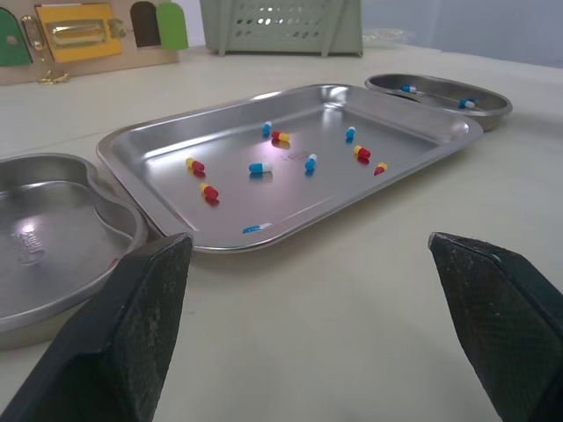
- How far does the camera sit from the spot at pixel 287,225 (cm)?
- It's 18.1cm away.
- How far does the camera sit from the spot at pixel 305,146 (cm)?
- Around 34.0cm.
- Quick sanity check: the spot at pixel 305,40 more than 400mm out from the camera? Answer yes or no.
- yes
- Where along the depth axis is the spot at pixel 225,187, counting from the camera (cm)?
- 27.5cm from the camera.
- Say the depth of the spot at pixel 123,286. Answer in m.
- I'd say 0.066m.
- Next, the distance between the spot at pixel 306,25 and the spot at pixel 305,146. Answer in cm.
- Around 44.9cm, point to point.
